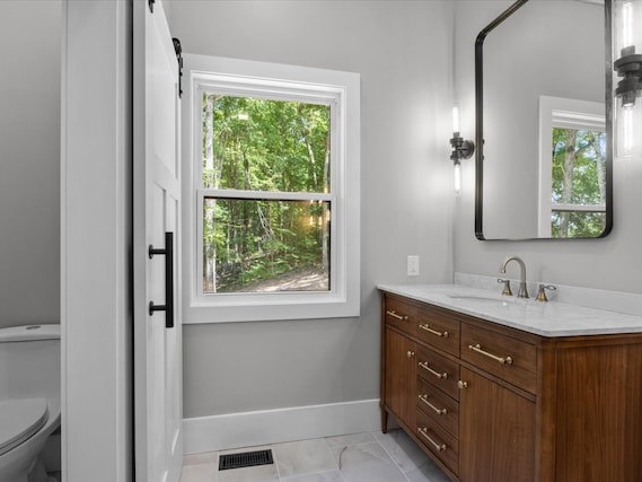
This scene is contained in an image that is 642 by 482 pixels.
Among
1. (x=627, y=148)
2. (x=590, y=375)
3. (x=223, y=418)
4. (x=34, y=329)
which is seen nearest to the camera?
(x=590, y=375)

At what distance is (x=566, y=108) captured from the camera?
5.44ft

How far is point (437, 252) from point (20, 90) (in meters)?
2.44

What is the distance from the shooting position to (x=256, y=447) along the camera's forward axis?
6.78 feet

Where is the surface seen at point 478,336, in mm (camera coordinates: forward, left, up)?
(1398, -588, -358)

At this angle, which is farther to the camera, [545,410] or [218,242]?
[218,242]

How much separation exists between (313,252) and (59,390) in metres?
1.46

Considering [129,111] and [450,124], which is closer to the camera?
[129,111]

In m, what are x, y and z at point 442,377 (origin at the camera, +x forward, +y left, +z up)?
(1.62, -0.53, -0.59)

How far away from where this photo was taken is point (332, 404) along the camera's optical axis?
221cm

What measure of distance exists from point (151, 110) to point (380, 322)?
68.1 inches

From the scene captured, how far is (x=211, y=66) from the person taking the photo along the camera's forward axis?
6.54 ft

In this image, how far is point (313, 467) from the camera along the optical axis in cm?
188

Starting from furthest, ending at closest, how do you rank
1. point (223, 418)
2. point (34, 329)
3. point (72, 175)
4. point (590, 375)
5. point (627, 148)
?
point (223, 418) > point (34, 329) > point (627, 148) > point (590, 375) > point (72, 175)

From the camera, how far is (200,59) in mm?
1979

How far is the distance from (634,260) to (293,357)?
163cm

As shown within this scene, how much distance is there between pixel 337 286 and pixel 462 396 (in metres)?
0.98

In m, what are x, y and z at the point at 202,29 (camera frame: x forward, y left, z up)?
(2.00, 0.65, 1.16)

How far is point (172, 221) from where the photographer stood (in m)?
1.60

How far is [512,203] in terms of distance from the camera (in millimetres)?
1953

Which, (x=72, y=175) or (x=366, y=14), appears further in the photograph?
(x=366, y=14)

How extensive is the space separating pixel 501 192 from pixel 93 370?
2.01 metres

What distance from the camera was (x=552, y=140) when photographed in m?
1.73
